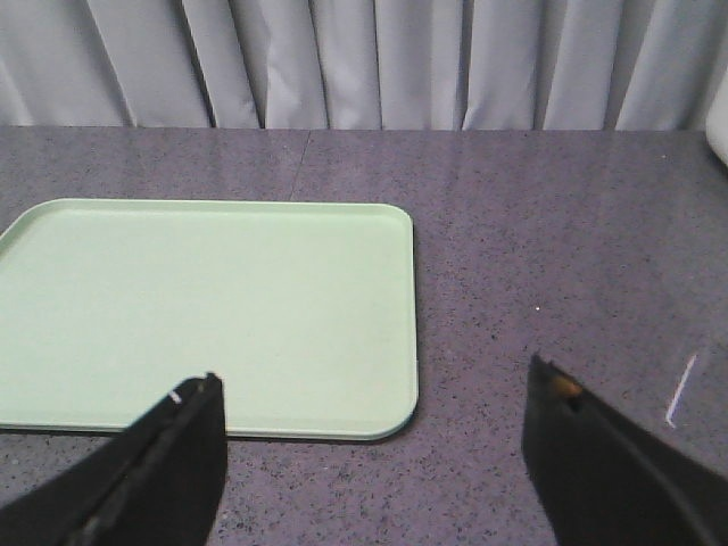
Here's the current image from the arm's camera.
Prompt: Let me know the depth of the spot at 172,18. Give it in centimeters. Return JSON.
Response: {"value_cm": 65.1}

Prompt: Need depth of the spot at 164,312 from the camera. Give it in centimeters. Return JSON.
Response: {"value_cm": 44.5}

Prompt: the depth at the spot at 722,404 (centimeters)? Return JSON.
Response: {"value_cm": 37.1}

